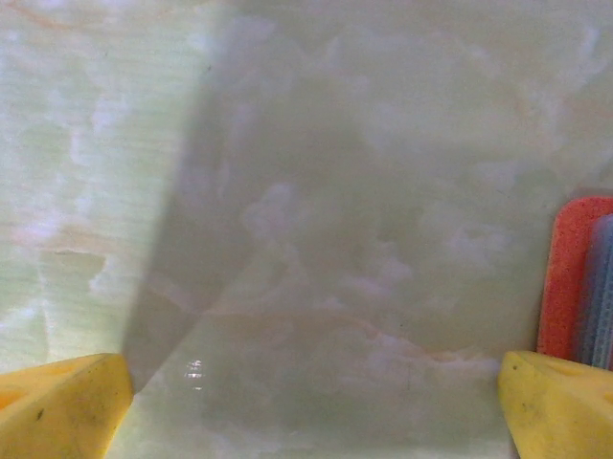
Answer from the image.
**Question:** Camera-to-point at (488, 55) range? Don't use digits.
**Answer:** Three inches

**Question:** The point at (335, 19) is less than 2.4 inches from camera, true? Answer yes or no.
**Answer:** No

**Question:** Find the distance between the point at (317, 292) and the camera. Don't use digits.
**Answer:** Four inches

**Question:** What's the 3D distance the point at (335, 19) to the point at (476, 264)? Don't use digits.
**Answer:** Three inches

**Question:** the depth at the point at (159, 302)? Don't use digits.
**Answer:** Four inches

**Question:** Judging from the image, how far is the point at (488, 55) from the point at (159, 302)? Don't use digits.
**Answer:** Four inches

